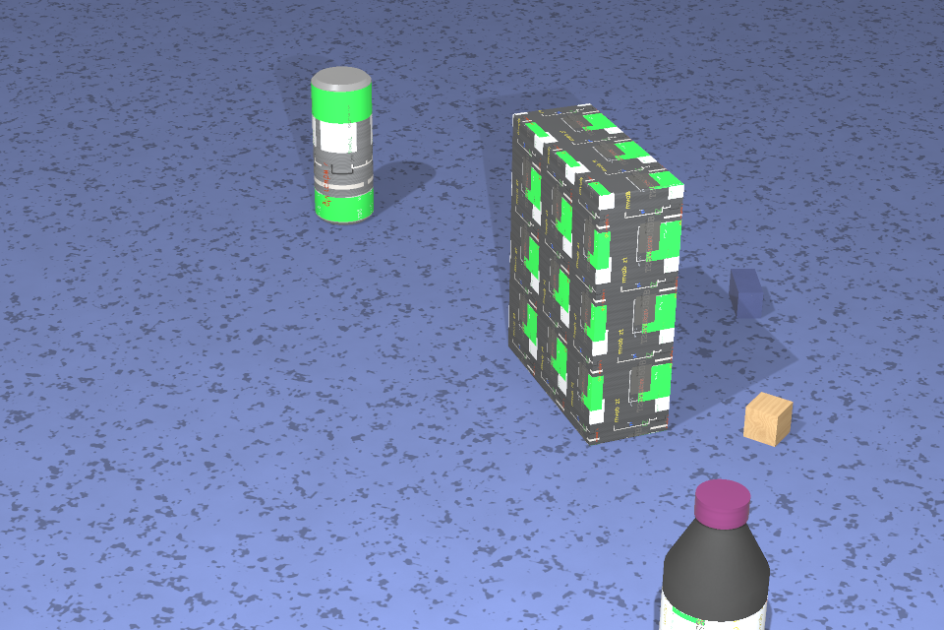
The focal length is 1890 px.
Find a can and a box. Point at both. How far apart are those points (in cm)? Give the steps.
Can: pixel (342, 145), depth ≈ 165.5 cm
Box: pixel (593, 271), depth ≈ 130.9 cm
Gap in the image plane ≈ 23.1 cm
Depth gap = 165.5 - 130.9 = 34.6 cm
Total distance = sqrt(gap in the image plane^2 + depth gap^2) = sqrt(23.1^2 + 34.6^2) = 41.6 cm
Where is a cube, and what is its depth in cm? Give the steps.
Position in the image: (768, 419)
Edge pixels: (745, 411), (790, 426)
Size in the image = sqrt((790 - 745)^2 + (426 - 411)^2) = 47 px
Physical size ≈ 3.6 cm
Distance = focal length * physical size / size in the image = 1890 * 3.6 / 47 = 144.8 cm
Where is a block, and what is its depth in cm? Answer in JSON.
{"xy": [745, 293], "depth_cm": 153.5}
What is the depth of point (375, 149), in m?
1.849
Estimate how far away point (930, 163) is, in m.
1.829
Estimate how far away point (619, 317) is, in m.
1.328
